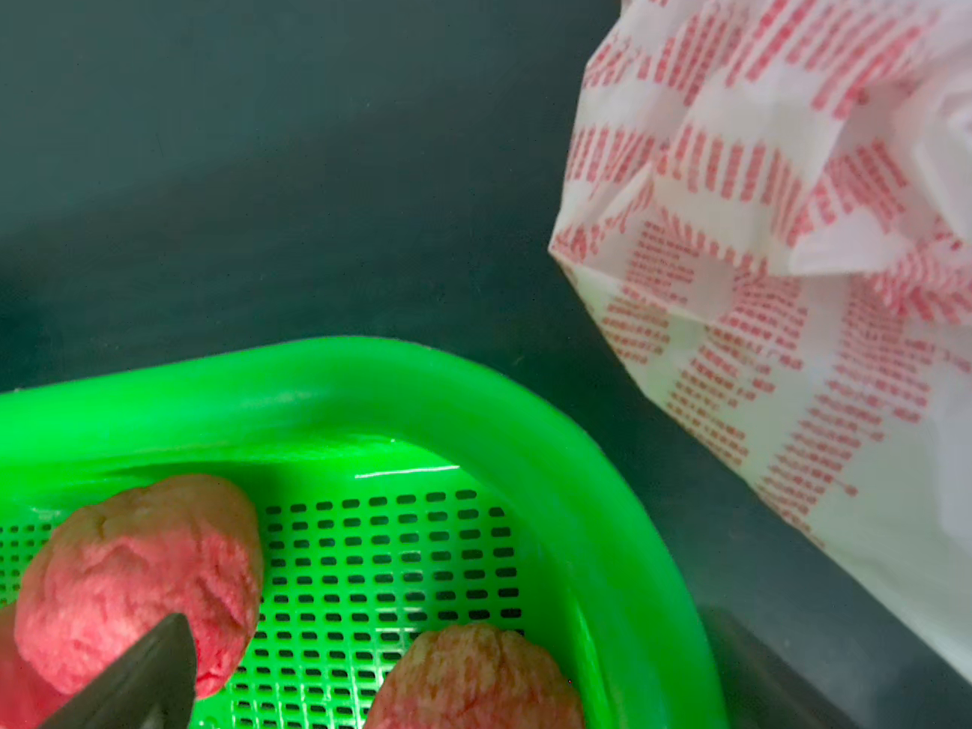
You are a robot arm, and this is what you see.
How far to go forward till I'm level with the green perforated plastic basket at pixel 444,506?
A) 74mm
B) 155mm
A
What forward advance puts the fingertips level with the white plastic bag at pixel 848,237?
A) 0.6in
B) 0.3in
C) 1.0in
C
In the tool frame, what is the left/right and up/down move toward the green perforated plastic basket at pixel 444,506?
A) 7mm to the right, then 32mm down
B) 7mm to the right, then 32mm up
A
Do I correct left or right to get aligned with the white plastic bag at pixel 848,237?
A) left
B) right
B
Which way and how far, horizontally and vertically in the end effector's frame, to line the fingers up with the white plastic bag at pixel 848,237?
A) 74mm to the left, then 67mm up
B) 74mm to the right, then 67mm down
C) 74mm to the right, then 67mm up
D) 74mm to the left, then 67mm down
C
